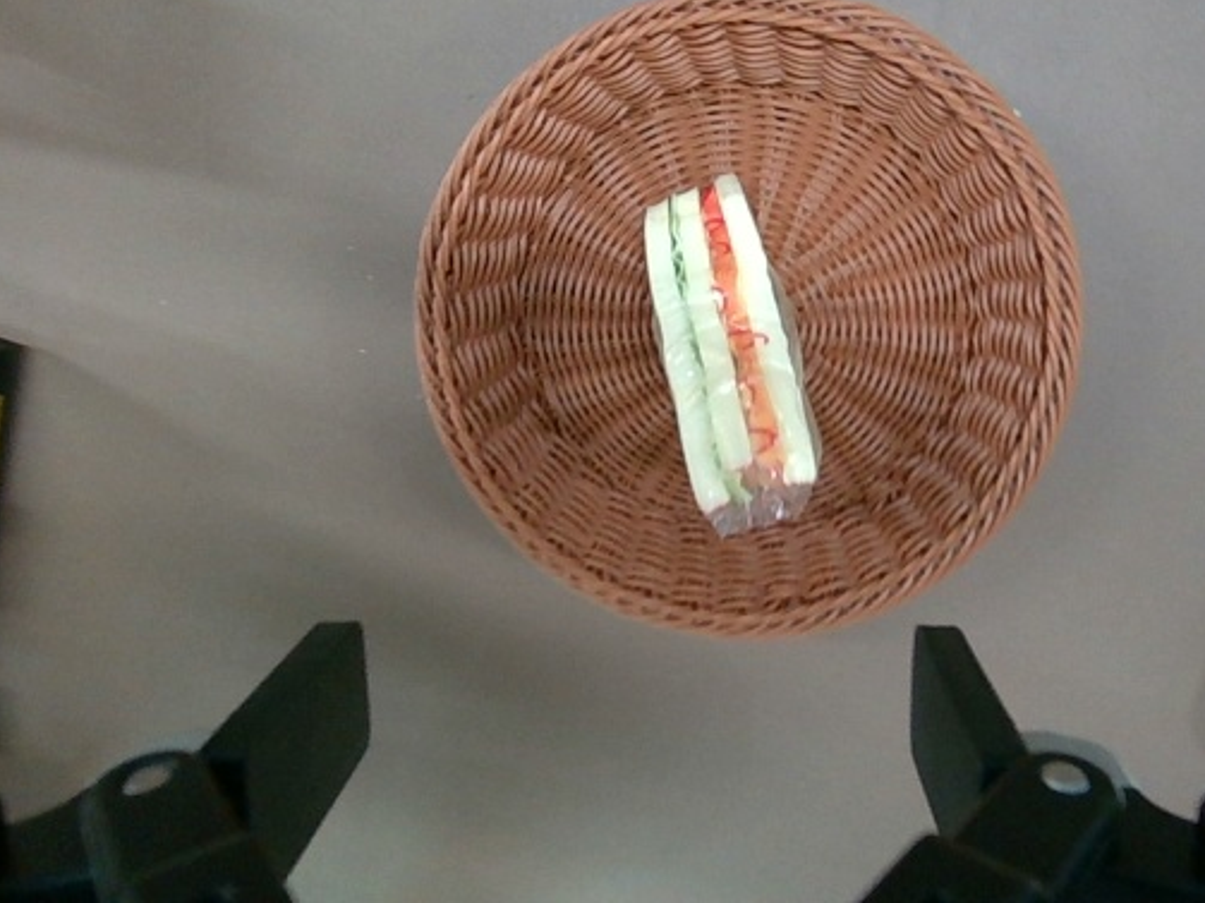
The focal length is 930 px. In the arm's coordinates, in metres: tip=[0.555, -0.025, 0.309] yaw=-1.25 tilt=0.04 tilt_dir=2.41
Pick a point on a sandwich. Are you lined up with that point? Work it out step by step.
Sandwich: pixel (729, 365)
Spot straight below the gripper: (701, 377)
Gap right in the image ≈ 0.011 m
Gap up in the image ≈ 0.005 m
Image right, in the arm's axes = (cos(yaw), sin(yaw)) = (cos(-1.25), sin(-1.25)) = (0.315, -0.949)
Image up, in the arm's axes = (-sin(yaw), cos(yaw)) = (0.949, 0.315)
Move = gap right × image right + gap up × image up = 0.011 × (0.315, -0.949) + 0.005 × (0.949, 0.315) = (0.008, -0.009) m
New position = tip + move = (0.555, -0.025) + (0.008, -0.009) = (0.563, -0.034) m
Length of the move = √(0.008² + (-0.009)²) = 0.012 m
Lined up (within 0.02 m)? 0.012 < 0.02, so yes
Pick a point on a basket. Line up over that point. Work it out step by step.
Basket: pixel (504, 209)
Spot straight below the gripper: (701, 377)
Gap right in the image ≈ -0.092 m
Gap up in the image ≈ 0.063 m
Image right, in the arm's axes = (cos(yaw), sin(yaw)) = (cos(-1.25), sin(-1.25)) = (0.315, -0.949)
Image up, in the arm's axes = (-sin(yaw), cos(yaw)) = (0.949, 0.315)
Move = gap right × image right + gap up × image up = -0.092 × (0.315, -0.949) + 0.063 × (0.949, 0.315) = (0.031, 0.107) m
New position = tip + move = (0.555, -0.025) + (0.031, 0.107) = (0.586, 0.082) m
Length of the move = √(0.031² + 0.107²) = 0.111 m
Lined up to begin with (within 0.02 m)? 0.111 ≥ 0.02, so no
